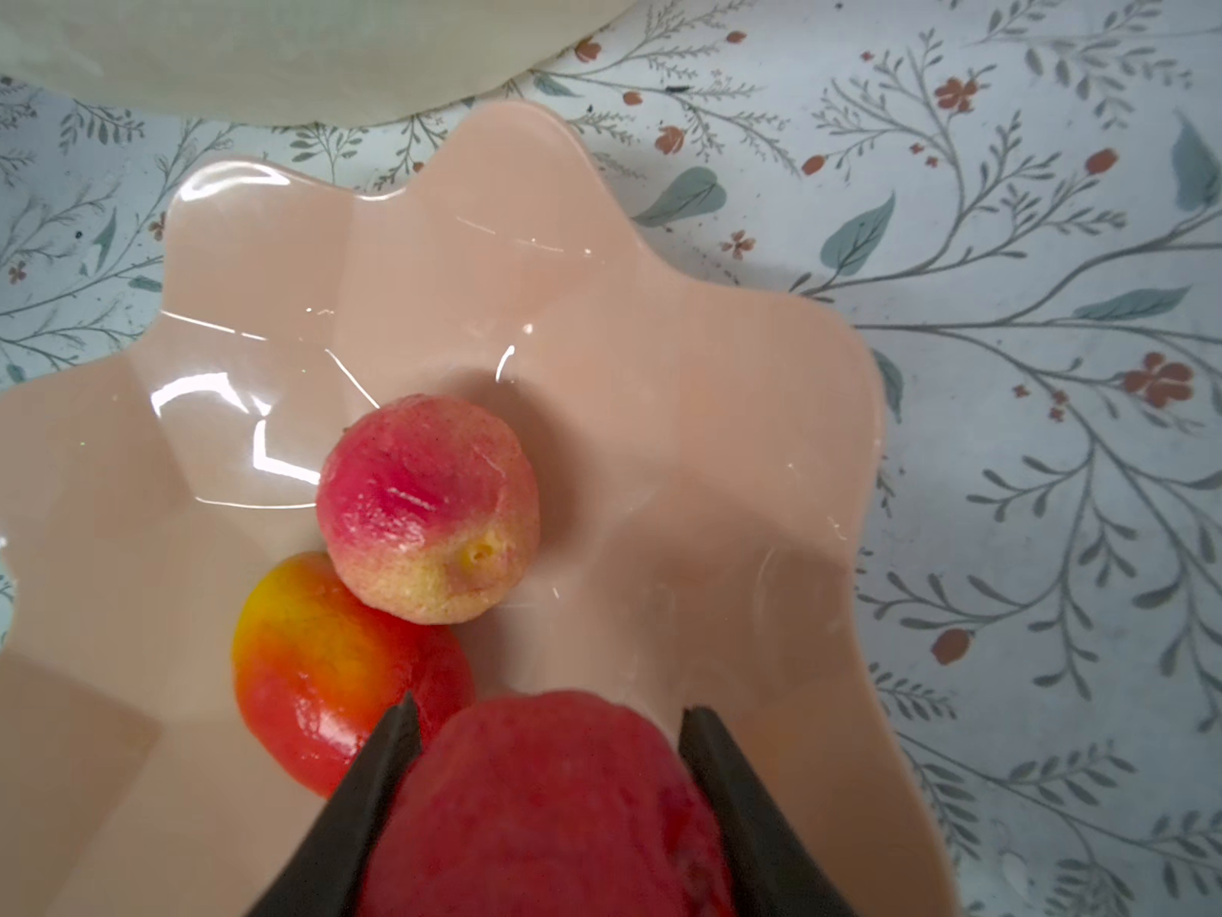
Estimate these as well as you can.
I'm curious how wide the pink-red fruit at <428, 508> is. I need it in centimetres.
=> 5.7 centimetres.
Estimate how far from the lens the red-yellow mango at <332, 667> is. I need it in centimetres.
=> 13.6 centimetres.
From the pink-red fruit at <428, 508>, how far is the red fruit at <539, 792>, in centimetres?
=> 7.3 centimetres.
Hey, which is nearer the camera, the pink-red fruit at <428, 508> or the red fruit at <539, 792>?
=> The red fruit.
